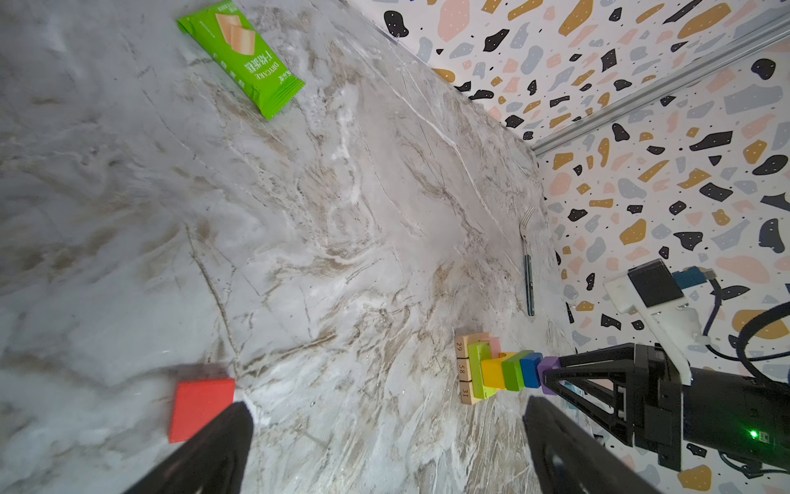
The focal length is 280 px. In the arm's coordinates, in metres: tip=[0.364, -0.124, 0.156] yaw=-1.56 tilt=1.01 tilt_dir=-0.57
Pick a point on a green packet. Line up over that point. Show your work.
Green packet: at (218, 26)
Spot straight below the gripper: (250, 388)
Gap right in the image ≈ -0.067 m
Gap up in the image ≈ 0.252 m
Image right, in the arm's axes = (cos(yaw), sin(yaw)) = (cos(-1.56), sin(-1.56)) = (0.011, -1.000)
Image up, in the arm's axes = (-sin(yaw), cos(yaw)) = (1.000, 0.011)
Move = gap right × image right + gap up × image up = -0.067 × (0.011, -1.000) + 0.252 × (1.000, 0.011) = (0.251, 0.070) m
Target = tip + move = (0.364, -0.124) + (0.251, 0.070) = (0.615, -0.054) m
Distance to move = √(0.251² + 0.070²) = 0.261 m
Lined up already (within 0.02 m)? 0.261 ≥ 0.02, so no
